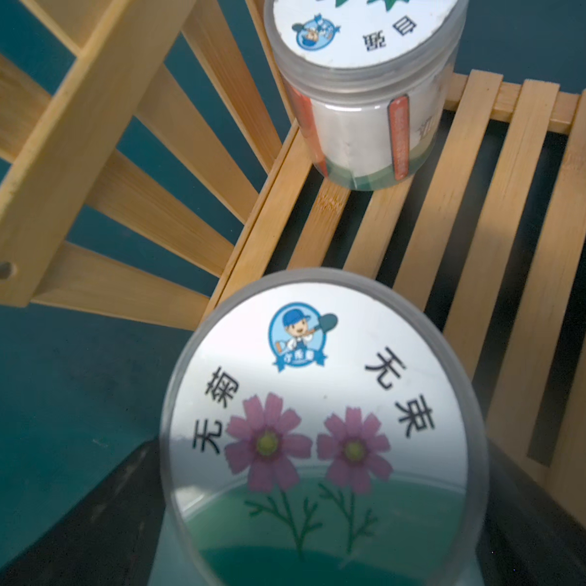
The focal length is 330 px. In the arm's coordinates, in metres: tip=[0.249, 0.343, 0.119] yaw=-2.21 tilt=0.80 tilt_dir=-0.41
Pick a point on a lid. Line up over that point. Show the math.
Lid: pixel (326, 458)
Spot straight below the gripper: (305, 462)
Error right in the image ≈ 0.009 m
Error up in the image ≈ 0.004 m
Image right, in the arm's axes = (cos(yaw), sin(yaw)) = (cos(-2.21), sin(-2.21)) = (-0.597, -0.803)
Image up, in the arm's axes = (-sin(yaw), cos(yaw)) = (0.803, -0.597)
Move = error right × image right + error up × image up = 0.009 × (-0.597, -0.803) + 0.004 × (0.803, -0.597) = (-0.002, -0.010) m
Goal = tip + move = (0.249, 0.343) + (-0.002, -0.010) = (0.247, 0.333) m
Distance to move = √((-0.002)² + (-0.010)²) = 0.010 m
Lined up before the move (within 0.02 m)? 0.010 < 0.02, so yes
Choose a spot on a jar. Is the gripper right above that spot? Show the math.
Jar: pixel (366, 55)
Spot straight below the gripper: (305, 462)
Error right in the image ≈ 0.024 m
Error up in the image ≈ 0.131 m
Image right, in the arm's axes = (cos(yaw), sin(yaw)) = (cos(-2.21), sin(-2.21)) = (-0.597, -0.803)
Image up, in the arm's axes = (-sin(yaw), cos(yaw)) = (0.803, -0.597)
Move = error right × image right + error up × image up = 0.024 × (-0.597, -0.803) + 0.131 × (0.803, -0.597) = (0.091, -0.097) m
Goal = tip + move = (0.249, 0.343) + (0.091, -0.097) = (0.340, 0.246) m
Distance to move = √(0.091² + (-0.097)²) = 0.133 m
Lined up (within 0.02 m)? 0.133 ≥ 0.02, so no
